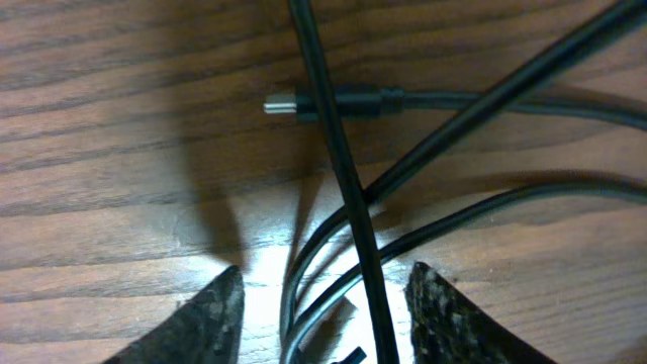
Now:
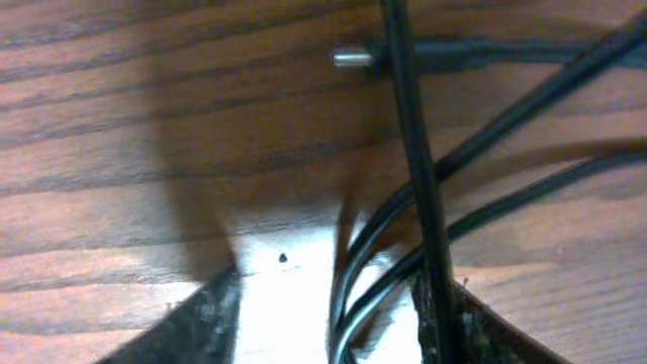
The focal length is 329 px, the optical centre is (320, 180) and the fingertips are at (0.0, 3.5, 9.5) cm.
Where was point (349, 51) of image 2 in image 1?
[279, 98]
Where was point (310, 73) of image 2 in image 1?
[251, 114]
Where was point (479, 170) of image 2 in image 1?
[410, 197]
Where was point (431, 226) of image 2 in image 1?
[363, 244]
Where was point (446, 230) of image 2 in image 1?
[379, 248]
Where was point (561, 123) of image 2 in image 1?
[481, 157]
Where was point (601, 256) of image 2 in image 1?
[529, 275]
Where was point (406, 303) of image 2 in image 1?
[352, 317]
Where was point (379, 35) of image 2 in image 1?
[308, 83]
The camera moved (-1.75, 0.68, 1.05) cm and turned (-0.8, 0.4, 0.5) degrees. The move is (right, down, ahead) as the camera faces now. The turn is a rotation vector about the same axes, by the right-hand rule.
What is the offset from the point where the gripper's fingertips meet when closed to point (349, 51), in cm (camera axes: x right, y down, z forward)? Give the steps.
Match in image 1: (279, 98)
Lens distortion: small
Without the rotation = (279, 98) rotated by (0.8, -0.4, -0.5) degrees = (276, 93)
Parallax in x = 276 - 349 = -73 px
Pixels from centre = 276 - 320 = -44 px
Depth = (focal length * move right - pixels from centre * move ahead) / parallax = (329 * (-1.75) - (-44) * 1.05) / (-73) = (-575.75 - (-46.2)) / (-73) = -529.55 / (-73) = 7.3 cm
Right of the camera = (x - centre x) * depth / focal length = (349 - 320) * 7.3 / 329 = 0.6 cm
Down from the camera = (y - centre y) * depth / focal length = (51 - 180) * 7.3 / 329 = -2.9 cm
From the fingertips = (right, down, depth) - fingertips = (0.6, -2.9, 7.3) - (0.0, 3.5, 9.5) = (0.6, -6.4, -2.2) cm
If I closed now, would that point be between the fingertips? no
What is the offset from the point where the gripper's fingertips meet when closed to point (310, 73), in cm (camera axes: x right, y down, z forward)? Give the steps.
Match in image 1: (251, 114)
Lens distortion: small
Without the rotation = (251, 114) rotated by (0.8, -0.4, -0.5) degrees = (248, 110)
Parallax in x = 248 - 310 = -62 px
Pixels from centre = 248 - 320 = -72 px
Depth = (focal length * move right - pixels from centre * move ahead) / parallax = (329 * (-1.75) - (-72) * 1.05) / (-62) = (-575.75 - (-75.6)) / (-62) = -500.15 / (-62) = 8.1 cm
Right of the camera = (x - centre x) * depth / focal length = (310 - 320) * 8.1 / 329 = -0.2 cm
Down from the camera = (y - centre y) * depth / focal length = (73 - 180) * 8.1 / 329 = -2.6 cm
From the fingertips = (right, down, depth) - fingertips = (-0.2, -2.6, 8.1) - (0.0, 3.5, 9.5) = (-0.2, -6.1, -1.4) cm
If I closed now, would that point be between the fingertips? no
